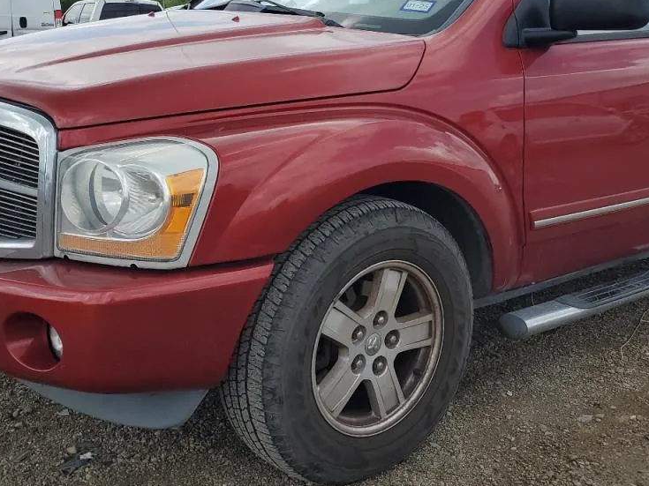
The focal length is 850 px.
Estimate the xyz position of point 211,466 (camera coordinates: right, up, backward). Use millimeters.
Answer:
(-345, -687, -2653)

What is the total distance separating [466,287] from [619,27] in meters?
0.96

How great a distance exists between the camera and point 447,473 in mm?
2610

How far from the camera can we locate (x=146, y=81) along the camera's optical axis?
2.10m

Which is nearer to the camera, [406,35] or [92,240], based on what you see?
[92,240]

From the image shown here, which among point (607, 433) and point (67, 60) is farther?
point (607, 433)

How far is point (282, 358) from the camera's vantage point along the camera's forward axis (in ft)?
7.34

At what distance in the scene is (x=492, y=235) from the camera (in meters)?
2.68

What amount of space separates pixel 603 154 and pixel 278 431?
1.51 m

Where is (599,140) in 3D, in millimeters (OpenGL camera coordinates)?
(962, 358, -2903)

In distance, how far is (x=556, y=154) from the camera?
9.16 ft

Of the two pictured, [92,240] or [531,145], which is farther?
[531,145]

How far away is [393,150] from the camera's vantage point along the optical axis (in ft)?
7.72

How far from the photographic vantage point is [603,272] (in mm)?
4410

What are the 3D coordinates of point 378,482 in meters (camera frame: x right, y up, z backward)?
(0.16, -0.73, -2.57)

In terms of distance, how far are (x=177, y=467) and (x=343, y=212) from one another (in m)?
0.97

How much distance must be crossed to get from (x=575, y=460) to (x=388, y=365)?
0.71 metres

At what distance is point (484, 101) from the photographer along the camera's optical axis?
8.47ft

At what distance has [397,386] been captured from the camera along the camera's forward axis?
2.57 m

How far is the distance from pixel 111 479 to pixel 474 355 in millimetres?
1548

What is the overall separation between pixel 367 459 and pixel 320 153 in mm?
933
